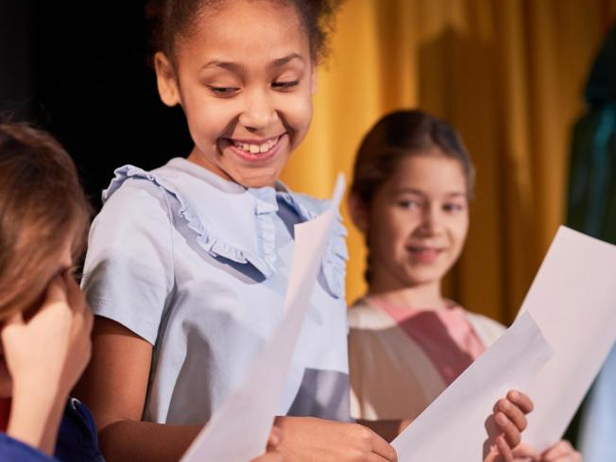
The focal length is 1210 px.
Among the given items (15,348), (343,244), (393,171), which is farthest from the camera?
(393,171)

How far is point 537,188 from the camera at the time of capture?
2.75m

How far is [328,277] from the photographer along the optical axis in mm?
1426

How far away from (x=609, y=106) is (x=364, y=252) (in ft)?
2.19

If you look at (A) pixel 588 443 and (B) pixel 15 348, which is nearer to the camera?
(B) pixel 15 348

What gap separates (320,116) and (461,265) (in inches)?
17.9

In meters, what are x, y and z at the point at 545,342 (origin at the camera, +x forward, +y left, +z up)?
(1.22, -0.24, -0.11)

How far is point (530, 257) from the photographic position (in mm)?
2707

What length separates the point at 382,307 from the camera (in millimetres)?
1919

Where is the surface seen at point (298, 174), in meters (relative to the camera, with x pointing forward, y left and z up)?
(2.42, 0.02, 0.11)

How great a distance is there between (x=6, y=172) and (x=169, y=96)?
0.44 metres

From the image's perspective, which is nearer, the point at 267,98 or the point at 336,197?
the point at 336,197

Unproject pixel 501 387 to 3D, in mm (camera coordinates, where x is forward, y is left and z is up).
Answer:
(1248, -200, -162)

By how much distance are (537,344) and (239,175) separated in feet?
1.26

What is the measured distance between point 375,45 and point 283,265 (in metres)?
1.32

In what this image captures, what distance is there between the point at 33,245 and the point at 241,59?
0.44 m

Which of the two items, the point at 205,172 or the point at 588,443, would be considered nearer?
the point at 205,172

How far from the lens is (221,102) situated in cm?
133

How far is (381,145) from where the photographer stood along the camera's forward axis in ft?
6.30

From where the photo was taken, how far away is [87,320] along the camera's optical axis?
39.4 inches

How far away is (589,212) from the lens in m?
2.63

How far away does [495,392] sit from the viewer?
125 centimetres

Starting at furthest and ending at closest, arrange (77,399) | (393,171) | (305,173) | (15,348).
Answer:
(305,173) → (393,171) → (77,399) → (15,348)
